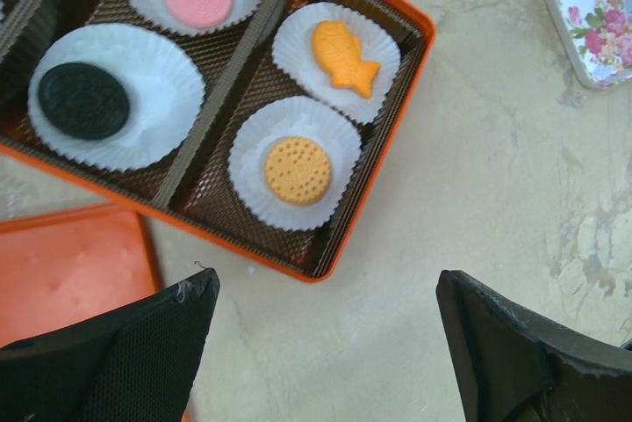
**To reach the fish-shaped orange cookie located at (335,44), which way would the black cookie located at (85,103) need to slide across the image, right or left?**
right

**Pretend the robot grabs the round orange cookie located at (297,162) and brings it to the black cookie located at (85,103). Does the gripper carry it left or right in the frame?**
left

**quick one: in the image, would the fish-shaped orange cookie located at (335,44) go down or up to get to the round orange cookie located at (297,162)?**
down

